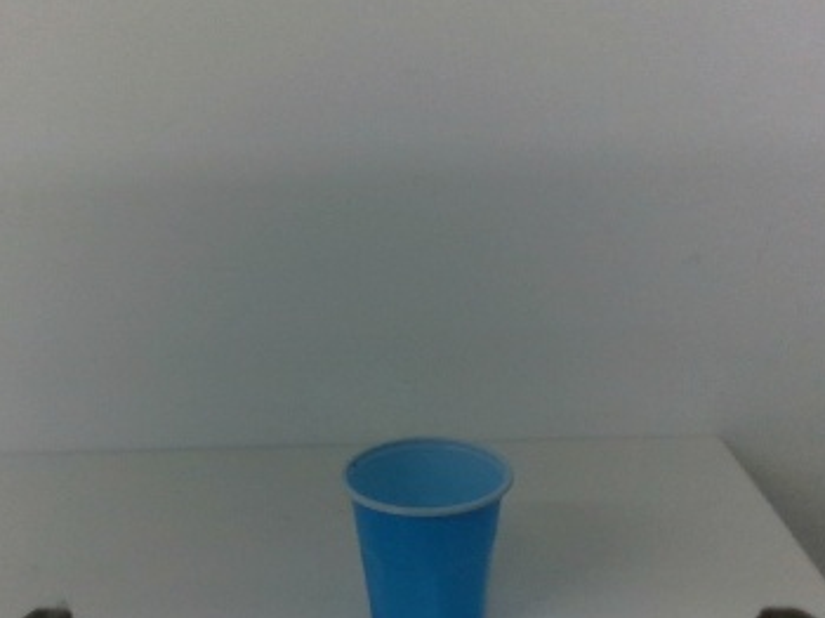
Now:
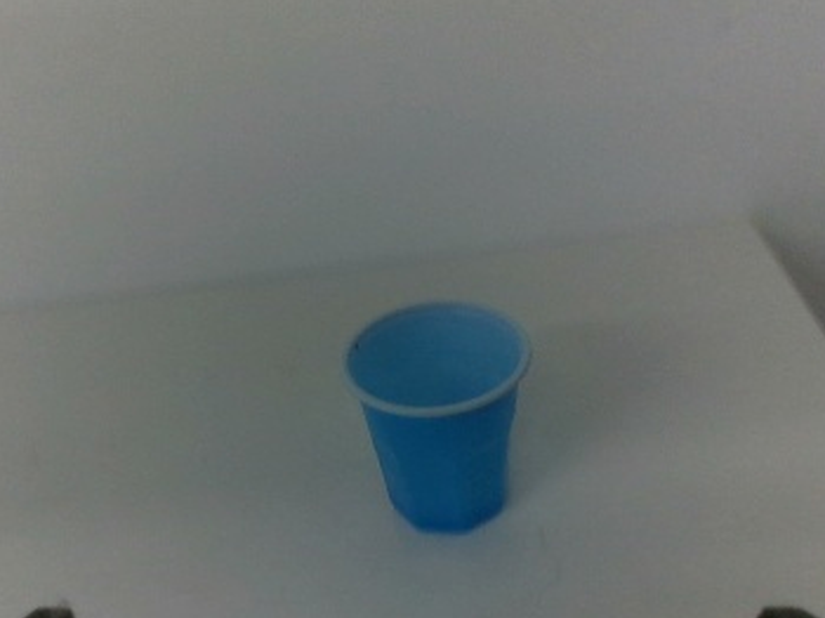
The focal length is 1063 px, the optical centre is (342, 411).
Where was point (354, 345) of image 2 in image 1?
[352, 464]
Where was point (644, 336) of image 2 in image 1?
[619, 514]
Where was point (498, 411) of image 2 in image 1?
[483, 524]
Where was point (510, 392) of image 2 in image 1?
[496, 503]
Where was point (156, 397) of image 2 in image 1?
[155, 534]
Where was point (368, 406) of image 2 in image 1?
[362, 507]
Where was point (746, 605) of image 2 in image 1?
out of view
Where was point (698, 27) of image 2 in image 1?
[670, 257]
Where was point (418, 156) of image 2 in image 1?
[418, 349]
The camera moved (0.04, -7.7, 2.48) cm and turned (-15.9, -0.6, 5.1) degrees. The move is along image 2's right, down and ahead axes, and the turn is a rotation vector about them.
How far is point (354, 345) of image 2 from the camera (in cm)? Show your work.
Same point in image 1: (352, 464)
Lens distortion: small
Corrected for the turn = (352, 464) rotated by (15.9, 0.6, -5.1) degrees = (355, 163)
Parallax in y = 163 − 345 = -182 px
Pixels from centre = 163 − 411 = -248 px
Depth = (focal length × move down − pixels from centre × move ahead) / parallax = (1063 × (-7.7) − (-248) × 2.48) / (-182) = (-8185.1 − (-615.04)) / (-182) = -7570.06 / (-182) = 41.6 cm
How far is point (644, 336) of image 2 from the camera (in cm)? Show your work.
Same point in image 1: (619, 514)
Lens distortion: small
Corrected for the turn = (619, 514) rotated by (15.9, 0.6, -5.1) degrees = (630, 191)
Parallax in y = 191 − 336 = -145 px
Pixels from centre = 191 − 411 = -220 px
Depth = (focal length × move down − pixels from centre × move ahead) / parallax = (1063 × (-7.7) − (-220) × 2.48) / (-145) = (-8185.1 − (-545.6)) / (-145) = -7639.5 / (-145) = 52.7 cm
